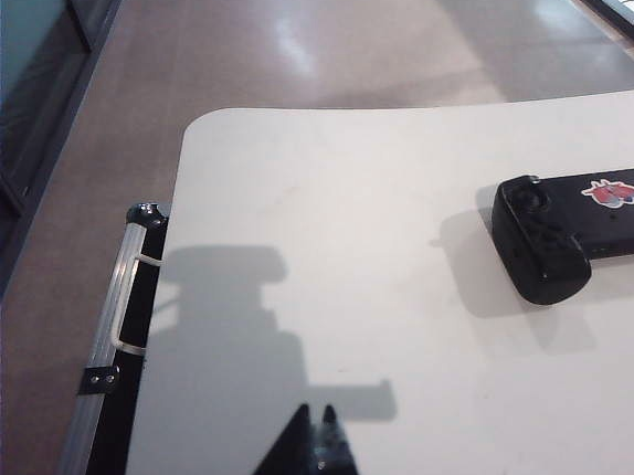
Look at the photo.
Align with the remote control at (602,222): left or right?
=> Right, as far as I can tell.
Moving forward 20 centimetres along where it's aimed, does the hand stay short of the remote control at (602,222)?
=> yes
